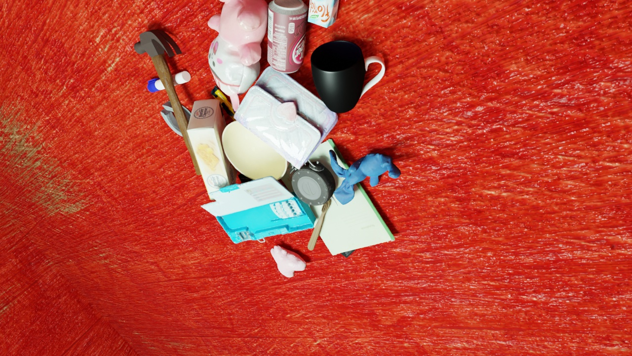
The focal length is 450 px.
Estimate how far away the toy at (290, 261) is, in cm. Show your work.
Edge pixels: (275, 245), (300, 271)
Real size across the view ≈ 9.4 cm
Apparent size = √((300 - 275)² + (271 - 245)²) = 36 px
Depth = focal length · real size / apparent size = 450 · 9.4 / 36 = 117.5 cm
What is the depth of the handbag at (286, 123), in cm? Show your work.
Edge pixels: (249, 88), (319, 144)
Real size across the view ≈ 16.3 cm
Apparent size = √((319 - 249)² + (144 - 88)²) = 90 px
Depth = focal length · real size / apparent size = 450 · 16.3 / 90 = 81.5 cm
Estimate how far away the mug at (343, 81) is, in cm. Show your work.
Edge pixels: (311, 71), (385, 71)
Real size across the view ≈ 12.1 cm
Apparent size = 385 - 311 = 74 px
Depth = focal length · real size / apparent size = 450 · 12.1 / 74 = 73.6 cm
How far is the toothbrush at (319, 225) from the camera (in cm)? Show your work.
Edge pixels: (328, 200), (309, 250)
Real size across the view ≈ 11.9 cm
Apparent size = √((328 - 309)² + (250 - 200)²) = 53 px
Depth = focal length · real size / apparent size = 450 · 11.9 / 53 = 101.0 cm
